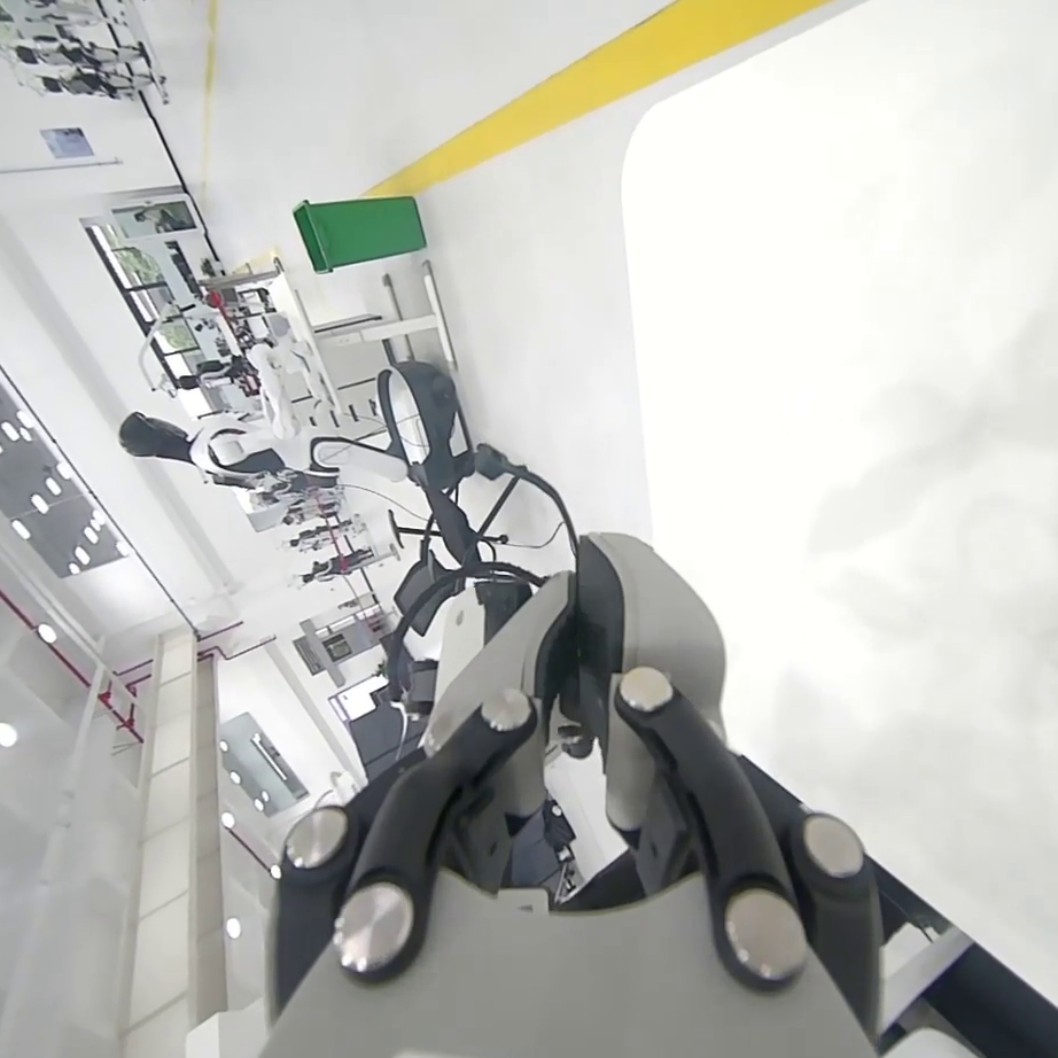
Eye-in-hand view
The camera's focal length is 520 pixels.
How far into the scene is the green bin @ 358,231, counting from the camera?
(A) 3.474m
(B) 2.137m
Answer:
(B)
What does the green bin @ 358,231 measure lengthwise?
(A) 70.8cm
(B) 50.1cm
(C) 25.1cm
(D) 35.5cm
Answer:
(B)
